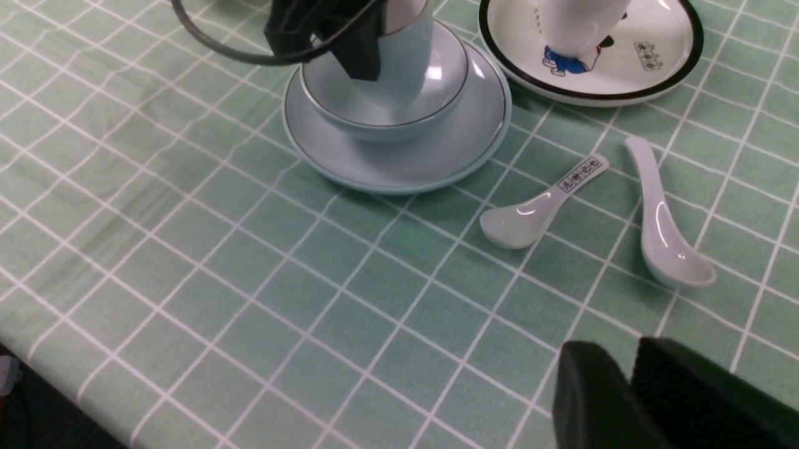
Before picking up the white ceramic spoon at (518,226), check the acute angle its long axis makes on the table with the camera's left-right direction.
~35°
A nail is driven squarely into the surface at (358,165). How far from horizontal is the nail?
~73°
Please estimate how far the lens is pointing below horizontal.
~58°
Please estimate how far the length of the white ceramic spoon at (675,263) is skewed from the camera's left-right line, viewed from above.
~83°
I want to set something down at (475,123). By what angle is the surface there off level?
~17°
